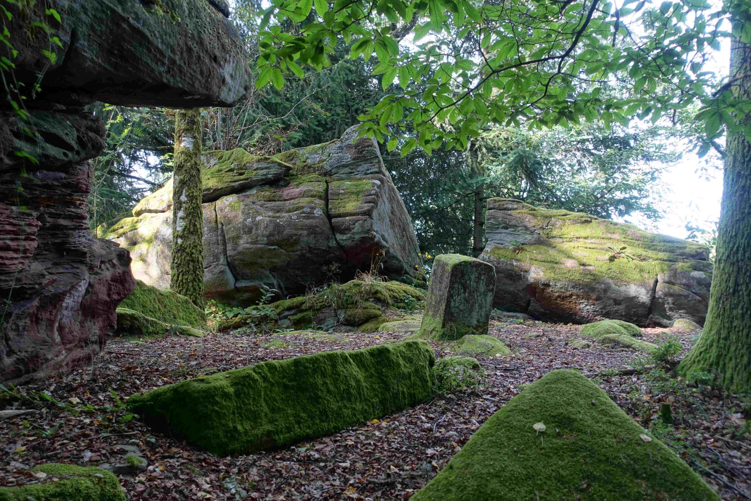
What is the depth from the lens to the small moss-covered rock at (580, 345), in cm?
722.7
